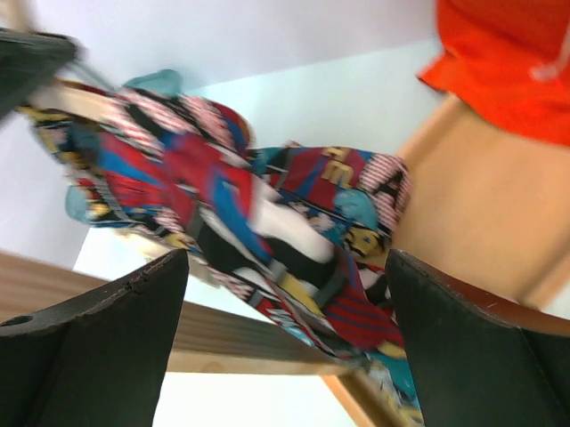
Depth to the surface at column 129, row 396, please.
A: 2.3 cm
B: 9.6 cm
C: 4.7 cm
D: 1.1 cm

B

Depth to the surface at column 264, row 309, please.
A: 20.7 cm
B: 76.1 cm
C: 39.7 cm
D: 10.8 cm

A

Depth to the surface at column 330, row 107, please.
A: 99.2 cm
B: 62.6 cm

B

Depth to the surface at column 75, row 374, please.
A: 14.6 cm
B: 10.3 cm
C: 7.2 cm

C

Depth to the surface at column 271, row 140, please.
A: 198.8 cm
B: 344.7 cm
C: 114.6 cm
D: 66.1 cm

D

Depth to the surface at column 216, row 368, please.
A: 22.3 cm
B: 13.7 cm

A

